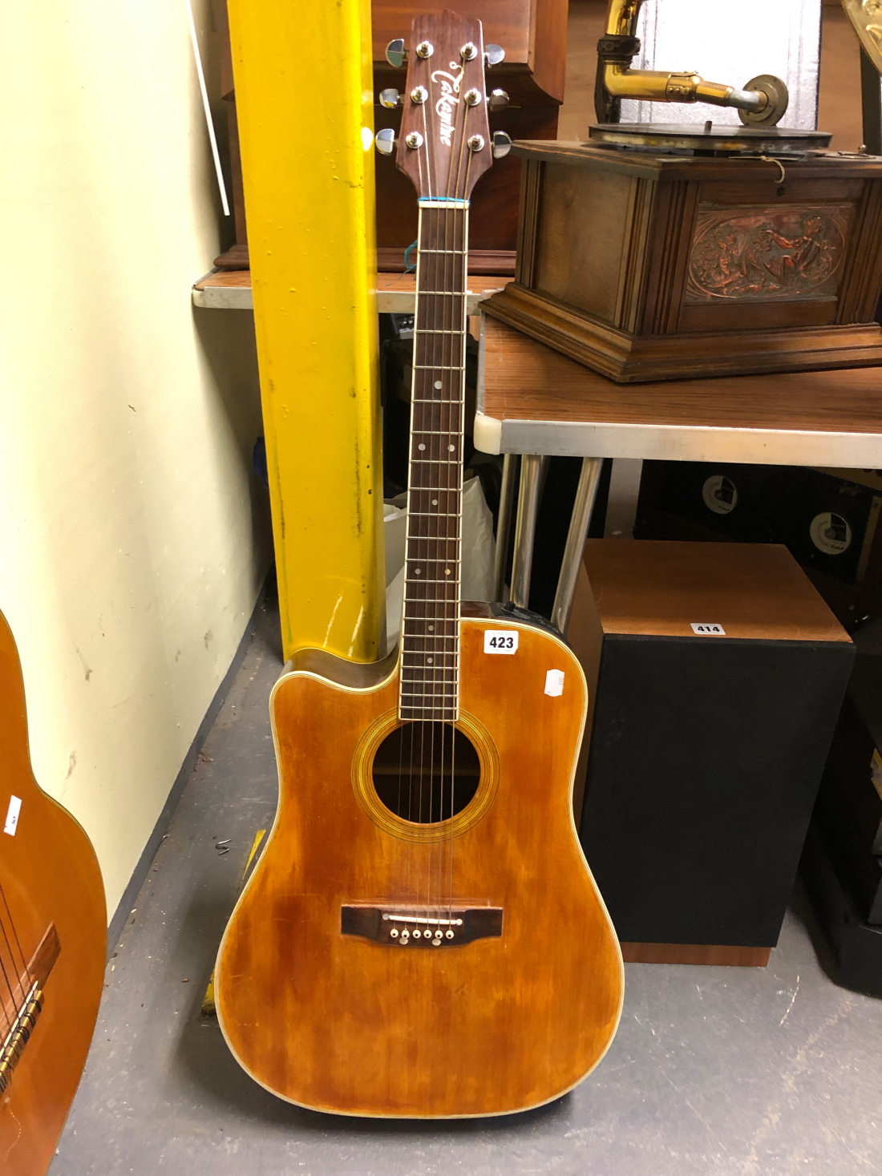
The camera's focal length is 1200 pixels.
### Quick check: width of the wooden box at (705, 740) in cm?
27

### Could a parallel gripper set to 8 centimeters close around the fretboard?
Yes.

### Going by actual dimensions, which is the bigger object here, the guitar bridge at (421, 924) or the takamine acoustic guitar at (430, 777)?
takamine acoustic guitar

